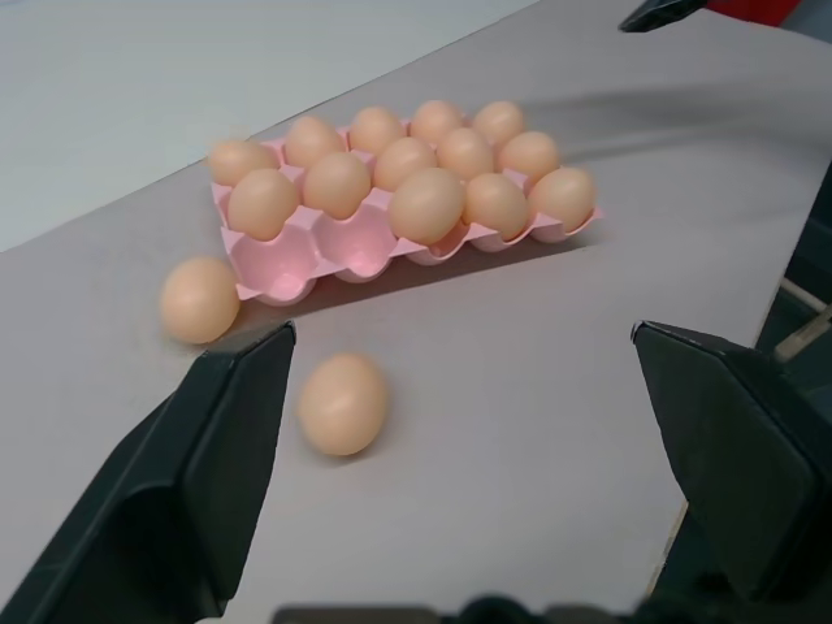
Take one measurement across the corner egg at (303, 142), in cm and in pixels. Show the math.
Actual size: about 3.6 cm
Opposite edges: (285, 151), (335, 128)
Apparent size = sqrt((335 - 285)^2 + (151 - 128)^2) = 55 px
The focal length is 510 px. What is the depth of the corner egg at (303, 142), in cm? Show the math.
Distance from the camera = focal length * actual size / apparent size = 510 * 3.6 / 55 = 33.4 cm
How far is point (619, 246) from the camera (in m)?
0.342
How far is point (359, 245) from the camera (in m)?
0.300
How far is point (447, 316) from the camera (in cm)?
29.0
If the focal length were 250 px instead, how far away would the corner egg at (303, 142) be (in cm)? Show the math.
Distance from the camera = focal length * actual size / apparent size = 250 * 3.6 / 55 = 16.4 cm
